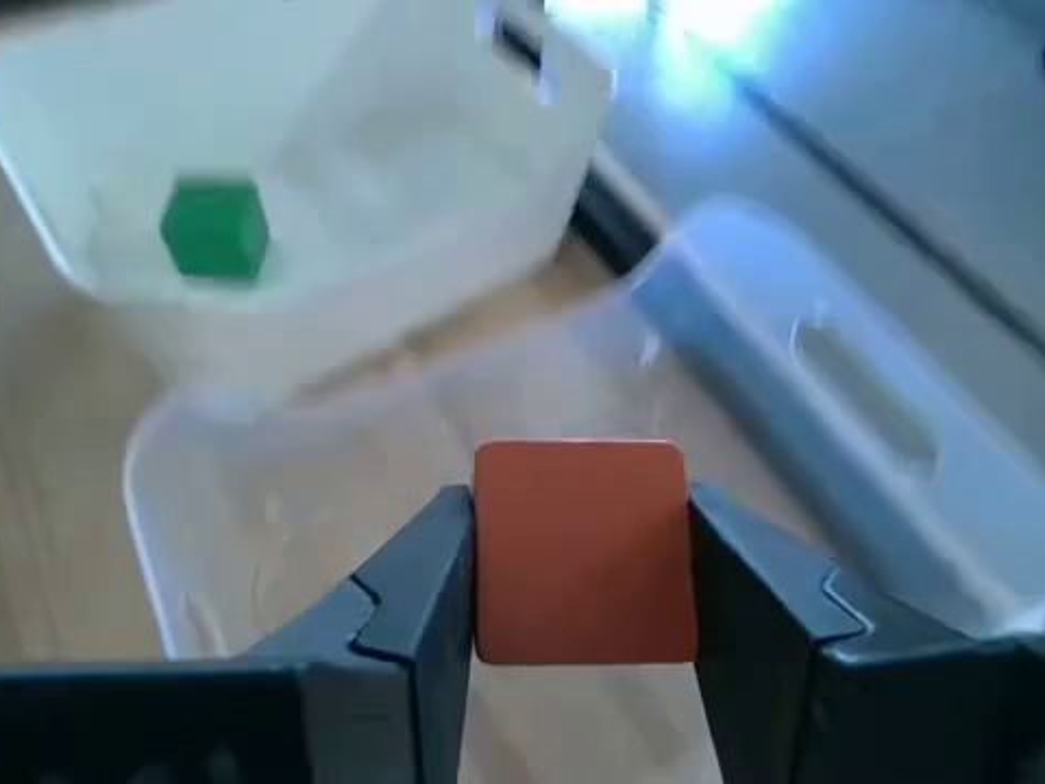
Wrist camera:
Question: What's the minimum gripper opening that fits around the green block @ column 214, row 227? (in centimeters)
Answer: Around 4.0 centimeters

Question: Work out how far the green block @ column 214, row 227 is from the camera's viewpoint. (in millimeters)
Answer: Around 277 millimeters

